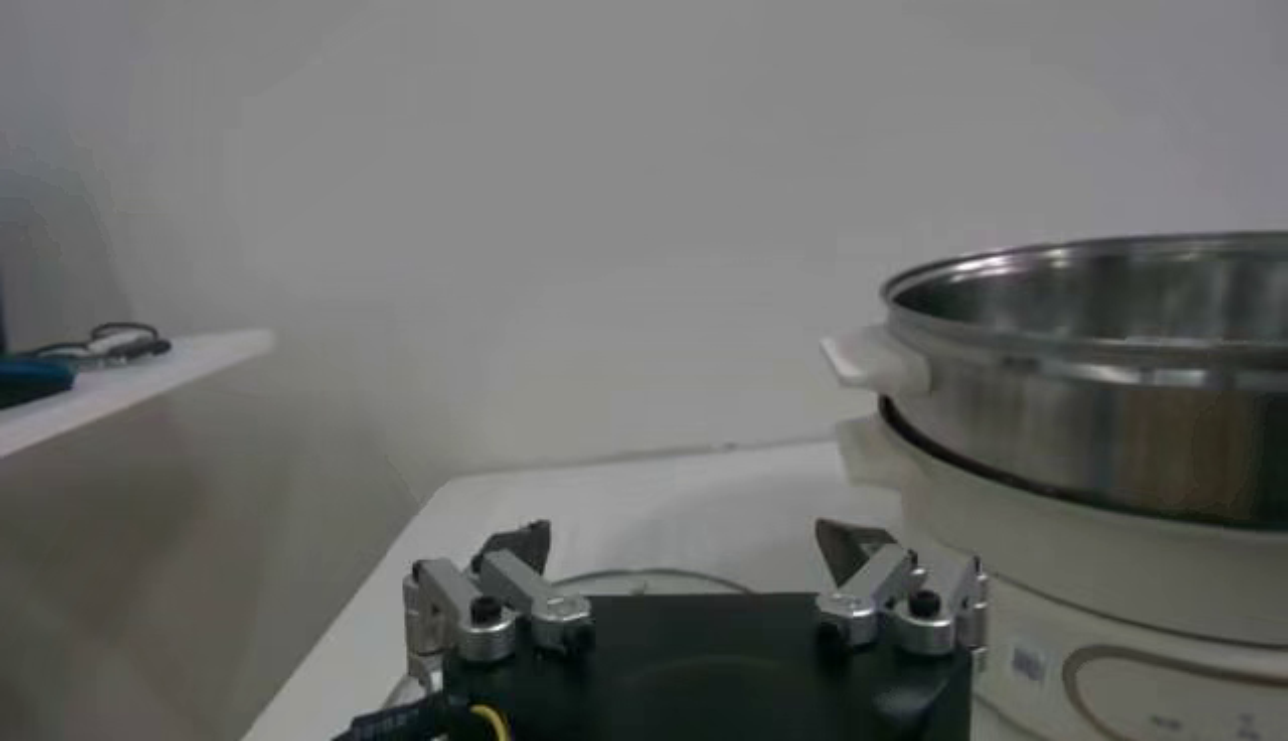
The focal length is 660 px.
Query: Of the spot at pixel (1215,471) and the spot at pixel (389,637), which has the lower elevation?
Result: the spot at pixel (389,637)
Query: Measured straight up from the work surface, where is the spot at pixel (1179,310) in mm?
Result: ~185 mm
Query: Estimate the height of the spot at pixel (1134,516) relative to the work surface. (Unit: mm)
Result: ~164 mm
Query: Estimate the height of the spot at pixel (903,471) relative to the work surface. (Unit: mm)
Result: ~145 mm
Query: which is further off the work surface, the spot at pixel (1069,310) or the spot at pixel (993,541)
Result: the spot at pixel (1069,310)
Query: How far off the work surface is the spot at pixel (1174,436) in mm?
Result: ~196 mm
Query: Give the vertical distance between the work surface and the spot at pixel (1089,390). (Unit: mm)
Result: ~210 mm
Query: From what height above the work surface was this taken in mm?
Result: ~313 mm
